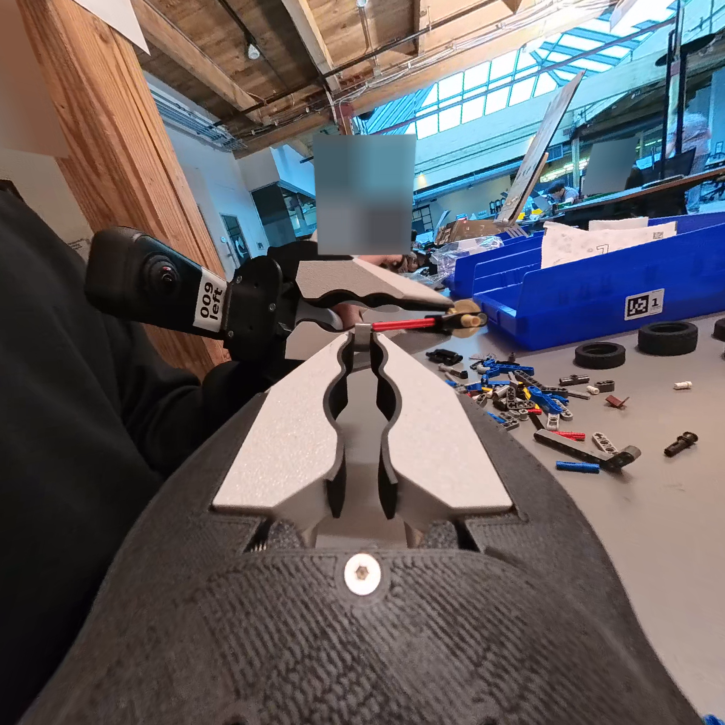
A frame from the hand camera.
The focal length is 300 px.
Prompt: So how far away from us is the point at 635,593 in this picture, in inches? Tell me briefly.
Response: The range from the camera to the point at 635,593 is 5.4 inches.

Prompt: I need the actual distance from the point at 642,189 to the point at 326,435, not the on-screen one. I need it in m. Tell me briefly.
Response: Taking depth into account, the point at 642,189 and the point at 326,435 are 3.542 metres apart.

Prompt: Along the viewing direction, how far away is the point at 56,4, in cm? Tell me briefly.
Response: The distance between the lens and the point at 56,4 is 54.1 centimetres.

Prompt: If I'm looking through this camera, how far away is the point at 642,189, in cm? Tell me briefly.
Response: Along the camera's viewing axis, the point at 642,189 is 243.1 centimetres out.

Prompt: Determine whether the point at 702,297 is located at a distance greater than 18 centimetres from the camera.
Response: yes

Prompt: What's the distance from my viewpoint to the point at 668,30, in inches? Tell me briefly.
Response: The depth of the point at 668,30 is 164.6 inches.

